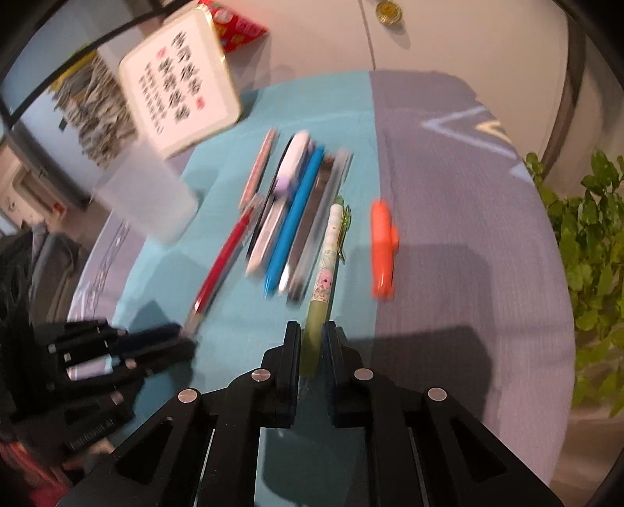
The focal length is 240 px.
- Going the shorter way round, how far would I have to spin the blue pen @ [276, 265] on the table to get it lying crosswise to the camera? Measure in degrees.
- about 74°
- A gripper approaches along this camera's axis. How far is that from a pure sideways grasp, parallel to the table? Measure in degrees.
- about 57°
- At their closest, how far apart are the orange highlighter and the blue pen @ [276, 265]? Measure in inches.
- about 2.0 inches
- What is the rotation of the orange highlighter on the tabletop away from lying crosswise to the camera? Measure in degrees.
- about 85°
